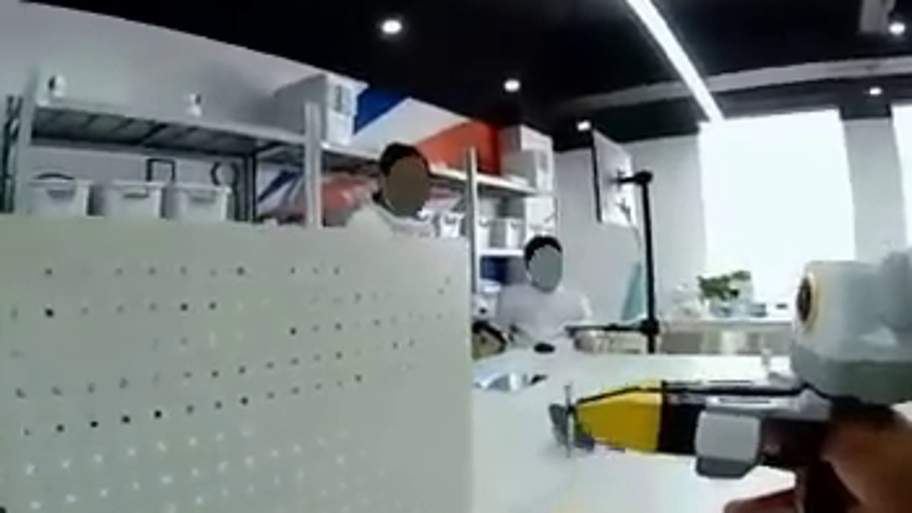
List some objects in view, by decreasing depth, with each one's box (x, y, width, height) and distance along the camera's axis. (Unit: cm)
1. white storage bin: [498, 125, 54, 36], 519.4 cm
2. white storage bin: [503, 151, 52, 42], 494.4 cm
3. green potted plant: [698, 271, 52, 44], 350.8 cm
4. white storage bin: [271, 73, 89, 73], 311.6 cm
5. white storage bin: [162, 182, 70, 39], 231.7 cm
6. computer monitor: [591, 130, 47, 99], 214.7 cm
7. white storage bin: [91, 180, 71, 39], 214.2 cm
8. white storage bin: [29, 174, 62, 42], 189.8 cm

